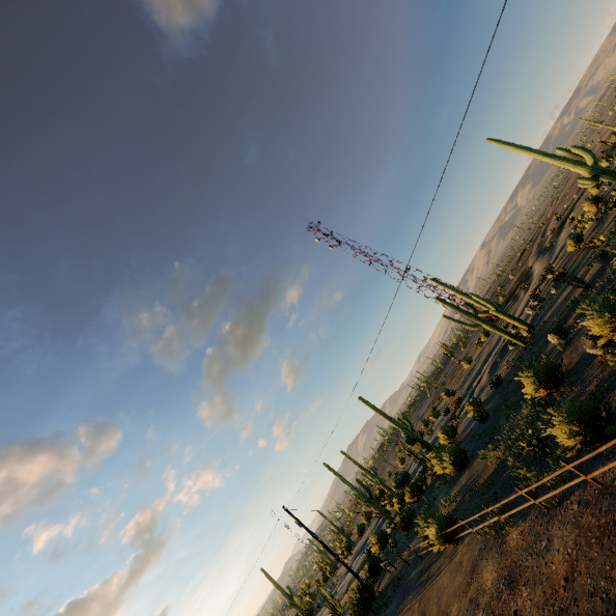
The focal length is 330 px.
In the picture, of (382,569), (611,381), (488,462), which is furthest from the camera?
(382,569)

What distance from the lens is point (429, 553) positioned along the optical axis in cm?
1971

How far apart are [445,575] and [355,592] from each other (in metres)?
12.5

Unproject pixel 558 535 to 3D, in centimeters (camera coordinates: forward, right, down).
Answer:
(950, 708, 641)

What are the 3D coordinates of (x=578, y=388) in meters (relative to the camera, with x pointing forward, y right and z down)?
(14.46, 11.75, 3.47)

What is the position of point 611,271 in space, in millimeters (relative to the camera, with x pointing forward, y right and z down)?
(19866, 18308, -2240)

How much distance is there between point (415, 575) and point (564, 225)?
242ft

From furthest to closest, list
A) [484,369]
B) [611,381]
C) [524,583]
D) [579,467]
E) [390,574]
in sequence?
[484,369] → [390,574] → [611,381] → [579,467] → [524,583]

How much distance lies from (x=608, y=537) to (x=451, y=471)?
16444mm

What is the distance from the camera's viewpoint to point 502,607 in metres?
10.0

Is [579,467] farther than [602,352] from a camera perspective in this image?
No

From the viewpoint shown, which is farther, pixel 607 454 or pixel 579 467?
pixel 579 467

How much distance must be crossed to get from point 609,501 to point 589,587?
2181 mm

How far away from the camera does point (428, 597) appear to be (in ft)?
52.5

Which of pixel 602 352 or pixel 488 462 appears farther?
pixel 488 462

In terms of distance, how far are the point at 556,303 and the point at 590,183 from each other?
35.9 ft

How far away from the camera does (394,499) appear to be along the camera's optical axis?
121 feet

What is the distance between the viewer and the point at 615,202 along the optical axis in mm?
27228

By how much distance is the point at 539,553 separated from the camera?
9.82m

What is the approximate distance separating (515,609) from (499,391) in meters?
21.0

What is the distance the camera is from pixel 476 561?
1351 cm

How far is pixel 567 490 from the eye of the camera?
10514mm

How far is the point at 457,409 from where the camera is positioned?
43.7m
